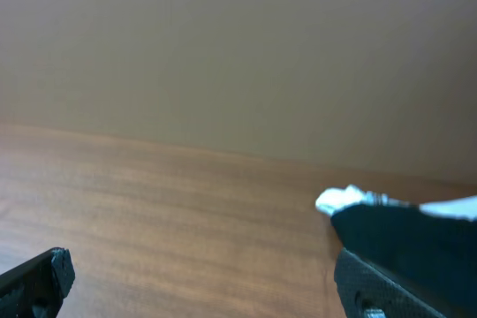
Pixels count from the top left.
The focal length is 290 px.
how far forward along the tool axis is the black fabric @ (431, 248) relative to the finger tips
197 mm ahead.

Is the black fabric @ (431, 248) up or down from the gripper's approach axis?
Shift down.

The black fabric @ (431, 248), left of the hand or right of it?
It's right for the black fabric @ (431, 248).

